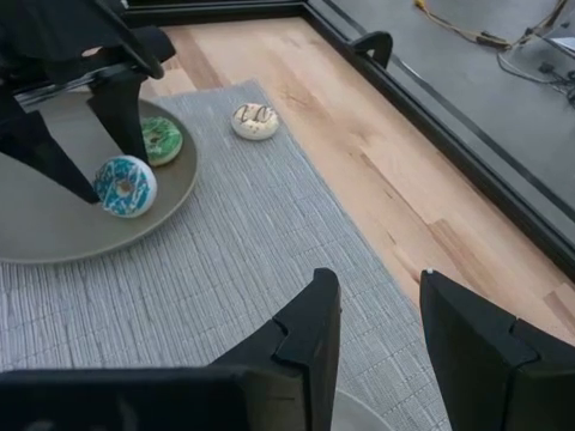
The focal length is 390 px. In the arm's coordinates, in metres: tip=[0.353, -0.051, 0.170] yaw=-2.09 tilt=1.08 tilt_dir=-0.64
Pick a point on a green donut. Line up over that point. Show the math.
Green donut: pixel (163, 137)
Going straight down, the gripper lands at: (296, 430)
Offset right in the picture ≈ -0.145 m
Offset up in the picture ≈ 0.230 m
Picture right, in the arm's axes = (cos(yaw), sin(yaw)) = (cos(-2.09), sin(-2.09)) = (-0.496, -0.868)
Picture up, in the arm's axes = (-sin(yaw), cos(yaw)) = (0.868, -0.496)
Move = offset right * picture right + offset up * picture up = -0.145 * (-0.496, -0.868) + 0.230 * (0.868, -0.496) = (0.272, 0.012) m
Goal = tip + move = (0.353, -0.051) + (0.272, 0.012) = (0.625, -0.039) m
Length of the move = sqrt(0.272^2 + 0.012^2) = 0.272 m
Lined up to begin with (within 0.02 m)? 0.272 >= 0.02, so no
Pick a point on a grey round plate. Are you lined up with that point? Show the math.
Grey round plate: pixel (26, 223)
Going straight down, the gripper lands at: (296, 430)
Offset right in the picture ≈ -0.220 m
Offset up in the picture ≈ 0.131 m
Picture right, in the arm's axes = (cos(yaw), sin(yaw)) = (cos(-2.09), sin(-2.09)) = (-0.496, -0.868)
Picture up, in the arm's axes = (-sin(yaw), cos(yaw)) = (0.868, -0.496)
Move = offset right * picture right + offset up * picture up = -0.220 * (-0.496, -0.868) + 0.131 * (0.868, -0.496) = (0.223, 0.126) m
Goal = tip + move = (0.353, -0.051) + (0.223, 0.126) = (0.576, 0.075) m
Length of the move = sqrt(0.223^2 + 0.126^2) = 0.256 m
Lined up (within 0.02 m)? 0.256 >= 0.02, so no
